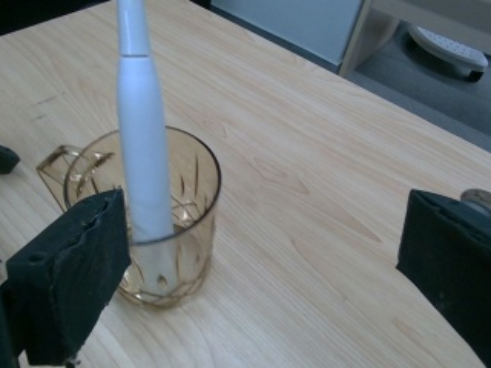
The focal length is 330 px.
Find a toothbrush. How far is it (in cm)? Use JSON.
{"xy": [141, 126], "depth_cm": 16.6}
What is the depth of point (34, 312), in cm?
6.1
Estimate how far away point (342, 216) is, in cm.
28.7
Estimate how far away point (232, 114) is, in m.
0.356
